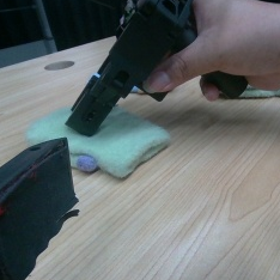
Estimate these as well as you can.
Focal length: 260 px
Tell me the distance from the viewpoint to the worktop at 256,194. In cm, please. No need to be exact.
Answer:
17 centimeters
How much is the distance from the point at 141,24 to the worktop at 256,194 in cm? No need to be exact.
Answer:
13 centimeters
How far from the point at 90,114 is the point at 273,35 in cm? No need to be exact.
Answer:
15 centimeters
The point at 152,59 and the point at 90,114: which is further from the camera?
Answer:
the point at 90,114
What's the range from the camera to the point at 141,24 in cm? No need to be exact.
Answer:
16 centimeters
